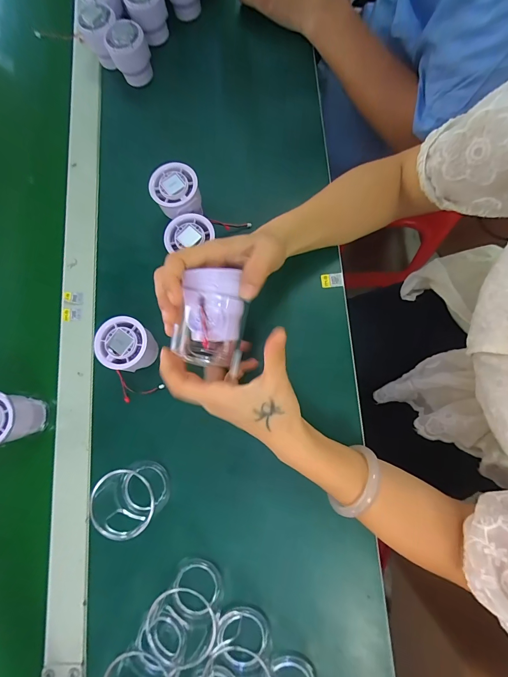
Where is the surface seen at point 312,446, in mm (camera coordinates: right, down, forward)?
(50, 92, 272)

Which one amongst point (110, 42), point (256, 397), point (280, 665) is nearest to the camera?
point (256, 397)

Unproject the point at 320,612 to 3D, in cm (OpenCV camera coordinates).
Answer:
(6.6, 27.4, 32.0)

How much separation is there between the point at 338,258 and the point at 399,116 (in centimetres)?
22.6

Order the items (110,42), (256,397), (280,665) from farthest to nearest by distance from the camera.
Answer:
(110,42) > (280,665) > (256,397)

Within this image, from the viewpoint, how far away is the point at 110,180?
1.413 ft

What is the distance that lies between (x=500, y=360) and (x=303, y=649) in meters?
0.32

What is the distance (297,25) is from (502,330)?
0.47 metres

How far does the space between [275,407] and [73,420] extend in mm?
247

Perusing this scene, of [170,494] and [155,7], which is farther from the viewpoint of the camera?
[155,7]

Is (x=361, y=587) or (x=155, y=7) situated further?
(x=155, y=7)

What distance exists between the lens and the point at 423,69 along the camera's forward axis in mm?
374

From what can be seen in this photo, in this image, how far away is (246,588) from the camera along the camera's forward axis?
321 millimetres

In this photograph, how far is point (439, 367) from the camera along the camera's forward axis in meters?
0.39

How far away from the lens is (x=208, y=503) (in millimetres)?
336

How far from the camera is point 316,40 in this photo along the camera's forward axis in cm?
41.9

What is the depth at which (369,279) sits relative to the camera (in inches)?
39.36

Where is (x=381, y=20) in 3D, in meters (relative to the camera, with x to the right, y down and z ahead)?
(0.192, -0.480, 0.483)

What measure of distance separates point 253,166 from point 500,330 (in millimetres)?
436

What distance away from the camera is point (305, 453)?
27.2 cm

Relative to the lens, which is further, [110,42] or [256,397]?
[110,42]

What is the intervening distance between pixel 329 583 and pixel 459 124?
0.47m

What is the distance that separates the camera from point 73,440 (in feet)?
1.17
